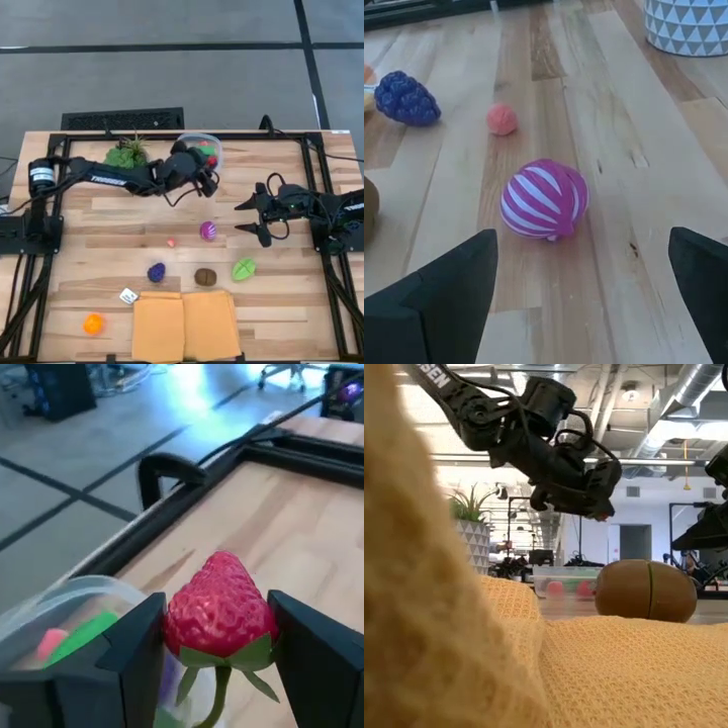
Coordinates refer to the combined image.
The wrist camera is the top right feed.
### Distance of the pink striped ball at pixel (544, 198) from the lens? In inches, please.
7.2

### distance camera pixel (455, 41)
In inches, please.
19.5

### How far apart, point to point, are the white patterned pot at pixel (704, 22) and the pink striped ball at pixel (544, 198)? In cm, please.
27.0

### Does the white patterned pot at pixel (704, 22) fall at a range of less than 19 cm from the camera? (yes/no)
No

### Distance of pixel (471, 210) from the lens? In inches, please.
9.6

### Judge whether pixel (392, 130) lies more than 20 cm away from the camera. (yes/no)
Yes

